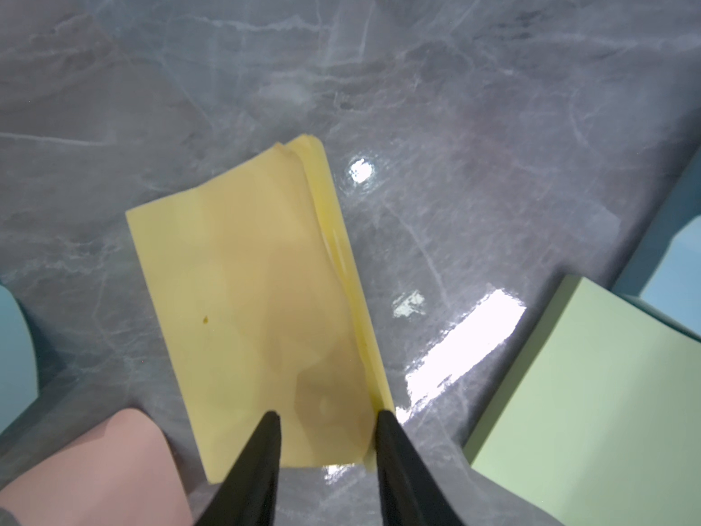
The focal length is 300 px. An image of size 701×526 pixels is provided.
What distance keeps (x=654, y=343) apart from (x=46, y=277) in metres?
0.233

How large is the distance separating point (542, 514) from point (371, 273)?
11.6cm

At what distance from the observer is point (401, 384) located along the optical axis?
0.124 meters

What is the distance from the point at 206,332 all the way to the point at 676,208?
0.576 feet

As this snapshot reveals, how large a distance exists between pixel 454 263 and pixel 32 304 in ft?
0.564

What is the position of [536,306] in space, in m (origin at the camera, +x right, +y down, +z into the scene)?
(0.072, 0.016, 0.123)

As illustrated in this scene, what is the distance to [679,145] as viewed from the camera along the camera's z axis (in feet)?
0.392

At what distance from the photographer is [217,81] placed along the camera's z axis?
11.1 centimetres

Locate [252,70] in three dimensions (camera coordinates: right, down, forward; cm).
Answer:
(-3.8, -6.9, 11.1)

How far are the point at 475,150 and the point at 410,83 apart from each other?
1.34 inches

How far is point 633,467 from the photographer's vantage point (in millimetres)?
116

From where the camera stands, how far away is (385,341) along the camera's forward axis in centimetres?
12.3

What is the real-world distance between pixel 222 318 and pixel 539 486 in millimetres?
132

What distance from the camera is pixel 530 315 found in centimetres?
12.4

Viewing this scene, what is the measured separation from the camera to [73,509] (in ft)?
0.402

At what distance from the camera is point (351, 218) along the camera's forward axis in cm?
11.7

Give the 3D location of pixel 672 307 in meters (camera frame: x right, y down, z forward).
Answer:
(0.111, 0.014, 0.114)

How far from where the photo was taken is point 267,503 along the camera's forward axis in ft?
0.249
